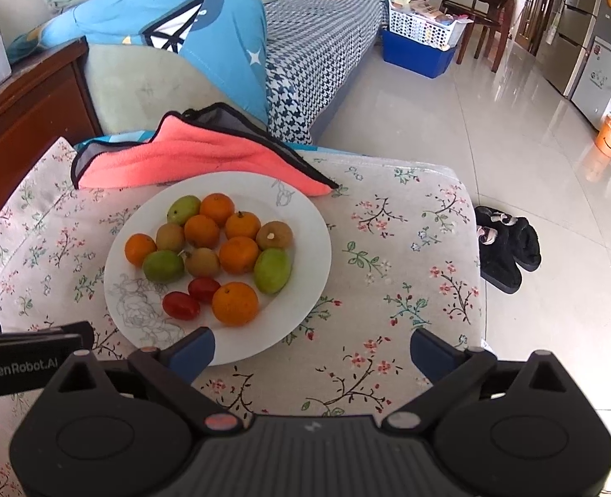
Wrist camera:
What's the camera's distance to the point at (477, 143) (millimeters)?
999
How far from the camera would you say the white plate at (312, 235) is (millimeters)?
265
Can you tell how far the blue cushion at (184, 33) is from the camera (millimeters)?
288
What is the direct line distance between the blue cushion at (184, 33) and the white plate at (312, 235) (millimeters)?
295
